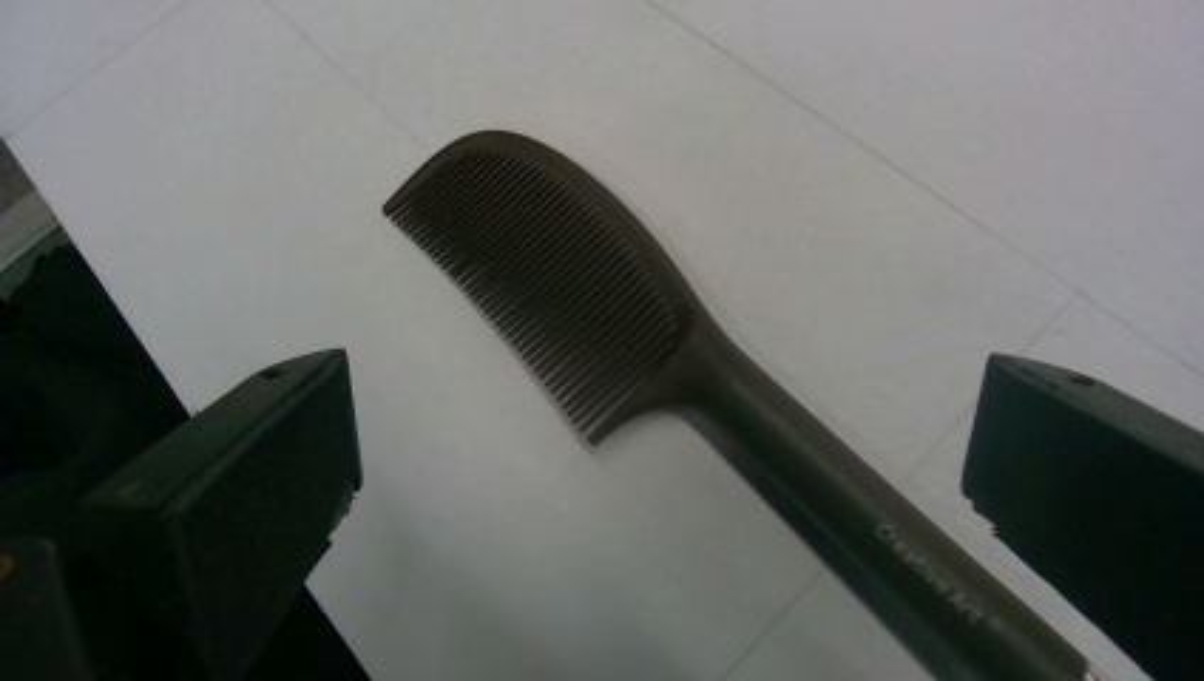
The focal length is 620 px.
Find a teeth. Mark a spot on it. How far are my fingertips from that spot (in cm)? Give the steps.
Where the fingertips would meet: at (649, 375), depth ≈ 11.2 cm
Teeth: at (515, 234), depth ≈ 18.4 cm
Ahead = object depth − fingertip depth = 18.4 − 11.2 = 7.2 cm
Right of the fingertips ≈ -3.4 cm
Down from the fingertips ≈ -3.8 cm
Total distance = √(ahead² + right² + down²) = √(7.2² + (-3.4)² + (-3.8)²) = 8.8 cm
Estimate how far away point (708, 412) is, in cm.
15.8
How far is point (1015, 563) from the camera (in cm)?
14.6
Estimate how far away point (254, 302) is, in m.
0.20
